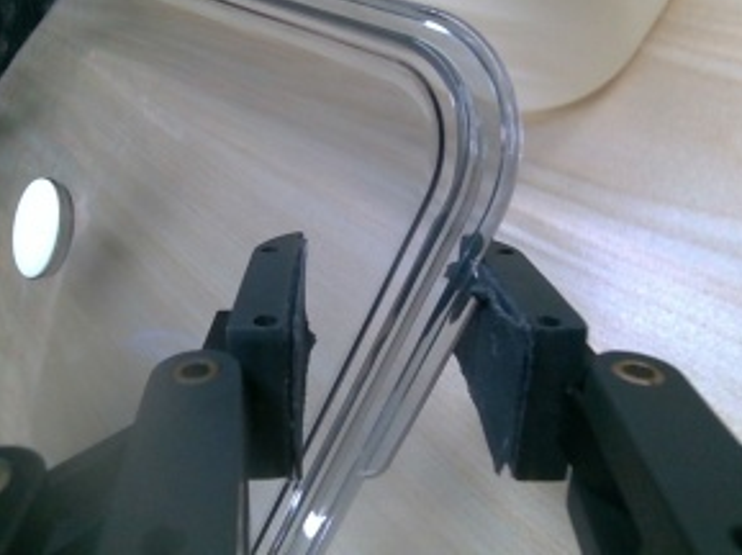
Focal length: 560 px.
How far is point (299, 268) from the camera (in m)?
0.09
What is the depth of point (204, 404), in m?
0.06
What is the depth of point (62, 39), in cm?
30.5
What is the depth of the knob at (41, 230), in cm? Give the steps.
Actual size ≈ 4.5 cm
Opposite edges: (33, 279), (50, 178)
Size in pixels = √((50 − 33)² + (279 − 178)²) = 102 px
Distance = focal length × actual size ÷ size in pixels = 560 × 4.5 ÷ 102 = 24.7 cm
